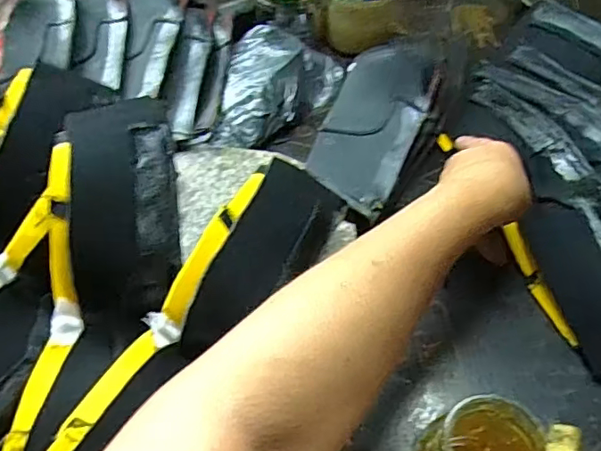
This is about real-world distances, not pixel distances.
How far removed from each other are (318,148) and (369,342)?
10.34 inches

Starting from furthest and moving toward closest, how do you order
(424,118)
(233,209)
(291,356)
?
1. (424,118)
2. (233,209)
3. (291,356)

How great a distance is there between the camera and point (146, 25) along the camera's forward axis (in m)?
0.553

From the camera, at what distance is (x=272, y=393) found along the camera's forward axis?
213 mm

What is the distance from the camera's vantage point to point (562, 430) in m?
0.253

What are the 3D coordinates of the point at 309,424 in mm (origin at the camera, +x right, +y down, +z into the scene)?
(4, 83, 225)

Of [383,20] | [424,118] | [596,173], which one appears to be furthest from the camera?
[383,20]

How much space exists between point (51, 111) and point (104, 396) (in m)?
0.223

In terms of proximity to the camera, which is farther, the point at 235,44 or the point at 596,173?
the point at 235,44

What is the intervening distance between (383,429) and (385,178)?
7.93 inches

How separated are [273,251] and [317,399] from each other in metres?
0.169

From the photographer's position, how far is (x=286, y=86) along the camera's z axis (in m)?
0.541

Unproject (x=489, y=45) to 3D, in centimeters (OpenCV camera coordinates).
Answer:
(23.0, -21.9, 65.8)

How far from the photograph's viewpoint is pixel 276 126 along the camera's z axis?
0.535 m

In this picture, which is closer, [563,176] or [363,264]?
[363,264]

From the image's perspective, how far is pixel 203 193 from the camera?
0.469 meters

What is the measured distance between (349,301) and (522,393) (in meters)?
0.181

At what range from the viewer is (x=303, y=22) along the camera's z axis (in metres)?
0.632

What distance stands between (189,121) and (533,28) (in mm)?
382

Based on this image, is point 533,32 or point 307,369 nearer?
point 307,369

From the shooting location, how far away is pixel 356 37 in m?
0.641

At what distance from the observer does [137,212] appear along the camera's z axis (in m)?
0.352

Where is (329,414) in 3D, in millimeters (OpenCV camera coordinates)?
(13, 82, 234)
